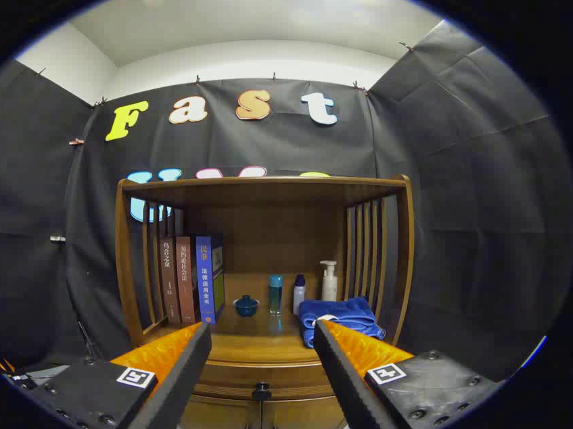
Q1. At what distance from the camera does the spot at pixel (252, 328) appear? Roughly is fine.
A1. Estimated at 0.47 meters.

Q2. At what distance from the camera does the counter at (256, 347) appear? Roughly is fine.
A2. Estimated at 0.38 meters.

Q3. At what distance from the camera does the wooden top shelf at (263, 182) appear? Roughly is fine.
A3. Estimated at 0.36 meters.

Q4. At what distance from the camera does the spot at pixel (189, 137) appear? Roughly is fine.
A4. Estimated at 0.98 meters.

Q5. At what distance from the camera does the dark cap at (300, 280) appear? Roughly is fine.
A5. Estimated at 0.59 meters.

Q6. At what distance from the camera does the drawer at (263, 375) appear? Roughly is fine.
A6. Estimated at 0.31 meters.

